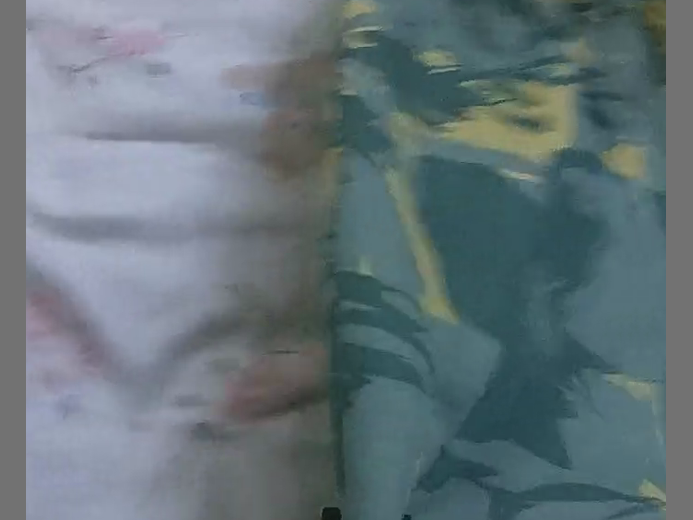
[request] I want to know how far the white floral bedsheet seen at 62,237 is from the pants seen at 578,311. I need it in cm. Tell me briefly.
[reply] Straight line: 18.1 cm.
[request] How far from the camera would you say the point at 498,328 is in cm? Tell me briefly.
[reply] Estimated at 17.4 cm.
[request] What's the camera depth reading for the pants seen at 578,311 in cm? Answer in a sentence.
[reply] The camera is 18.7 cm from the pants seen at 578,311.
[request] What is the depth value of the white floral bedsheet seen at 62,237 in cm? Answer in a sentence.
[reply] That's 18.0 cm.
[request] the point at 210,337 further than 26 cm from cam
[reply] no
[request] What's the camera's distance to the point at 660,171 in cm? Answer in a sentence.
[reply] The depth is 23.5 cm.
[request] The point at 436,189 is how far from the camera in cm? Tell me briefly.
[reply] Estimated at 19.0 cm.
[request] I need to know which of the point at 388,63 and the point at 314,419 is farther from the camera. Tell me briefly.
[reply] Farther: the point at 388,63
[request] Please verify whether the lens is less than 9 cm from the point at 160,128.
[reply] no
